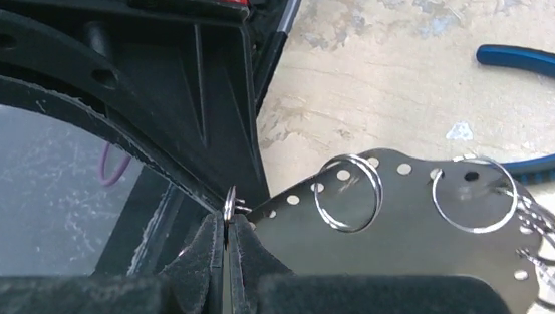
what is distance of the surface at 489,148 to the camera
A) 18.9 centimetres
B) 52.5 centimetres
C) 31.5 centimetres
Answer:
C
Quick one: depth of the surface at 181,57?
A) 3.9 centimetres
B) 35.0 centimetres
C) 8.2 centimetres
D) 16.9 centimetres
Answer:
D
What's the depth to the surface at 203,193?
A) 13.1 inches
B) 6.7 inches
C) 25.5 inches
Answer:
B
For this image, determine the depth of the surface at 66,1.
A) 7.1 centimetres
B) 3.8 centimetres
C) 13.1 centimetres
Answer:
C
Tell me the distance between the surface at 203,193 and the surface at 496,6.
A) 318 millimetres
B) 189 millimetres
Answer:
A
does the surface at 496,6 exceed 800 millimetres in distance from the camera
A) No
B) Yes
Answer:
A
